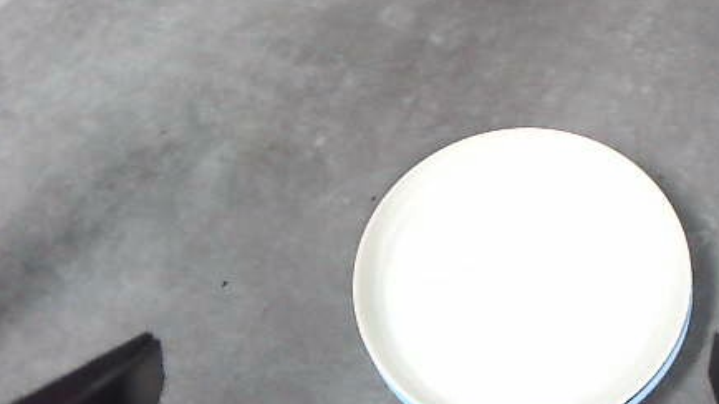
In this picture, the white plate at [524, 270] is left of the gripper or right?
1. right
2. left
1
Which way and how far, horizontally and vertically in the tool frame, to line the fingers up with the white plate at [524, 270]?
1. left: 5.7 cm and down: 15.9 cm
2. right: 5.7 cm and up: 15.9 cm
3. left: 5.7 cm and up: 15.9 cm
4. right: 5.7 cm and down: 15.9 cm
4
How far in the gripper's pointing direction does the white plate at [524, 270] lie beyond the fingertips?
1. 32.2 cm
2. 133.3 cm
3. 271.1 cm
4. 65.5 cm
1
